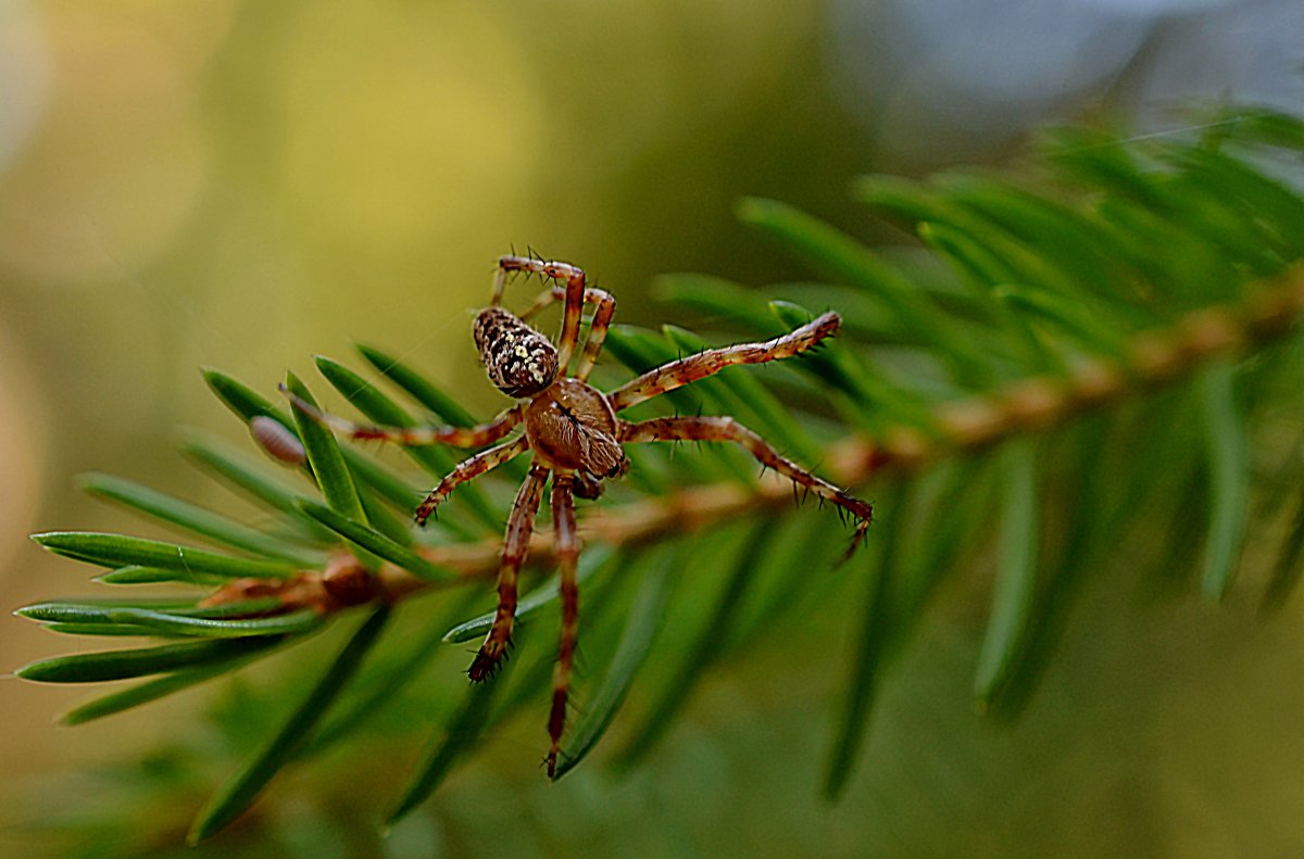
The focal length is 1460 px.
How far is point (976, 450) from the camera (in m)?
0.068
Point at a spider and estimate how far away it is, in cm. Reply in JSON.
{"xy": [576, 440], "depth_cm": 6.5}
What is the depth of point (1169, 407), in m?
0.068
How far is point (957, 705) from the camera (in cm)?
8.3
